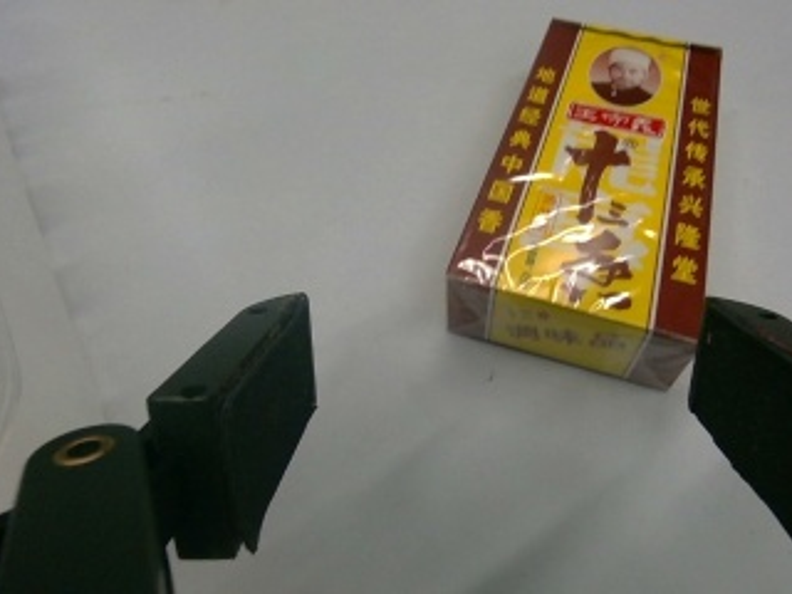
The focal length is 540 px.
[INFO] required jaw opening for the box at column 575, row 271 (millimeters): 58
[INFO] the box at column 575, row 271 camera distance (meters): 0.128
